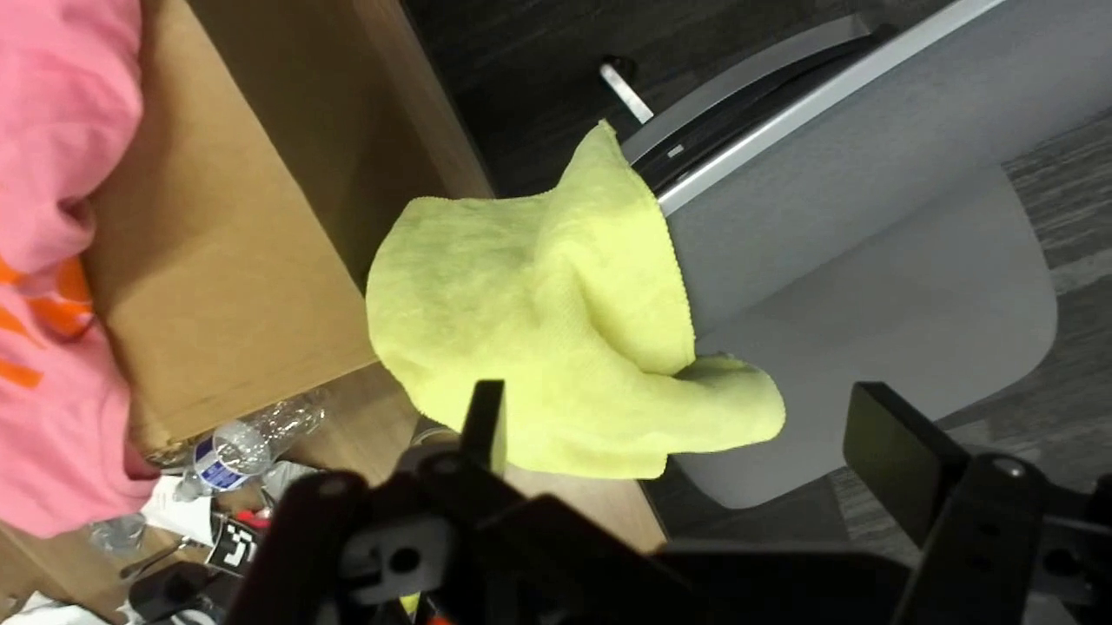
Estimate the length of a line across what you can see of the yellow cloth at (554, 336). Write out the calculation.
Actual size ~ 18.1 cm
Opposite edges: (468, 200), (644, 477)
Size in the image = sqrt((644 - 468)**2 + (477 - 200)**2) = 328 px
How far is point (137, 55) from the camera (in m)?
0.300
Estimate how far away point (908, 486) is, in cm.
13.2
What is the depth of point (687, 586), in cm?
7.8
